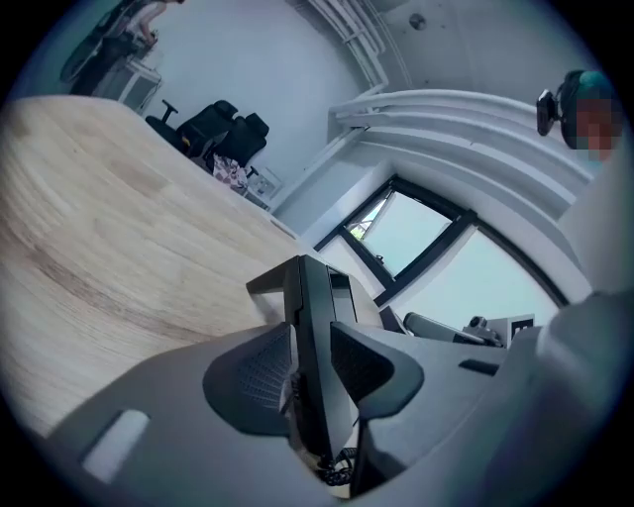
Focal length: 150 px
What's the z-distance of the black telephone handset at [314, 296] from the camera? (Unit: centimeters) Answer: around 13.2 centimeters
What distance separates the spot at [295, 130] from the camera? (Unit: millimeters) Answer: around 1815 millimeters
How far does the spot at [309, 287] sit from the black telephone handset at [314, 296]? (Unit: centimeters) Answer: around 0.9 centimeters
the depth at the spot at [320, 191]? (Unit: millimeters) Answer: around 1828 millimeters
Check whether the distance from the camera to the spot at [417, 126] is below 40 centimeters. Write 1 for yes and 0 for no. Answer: 0
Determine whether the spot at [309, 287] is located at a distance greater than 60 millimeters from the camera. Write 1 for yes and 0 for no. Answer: 1
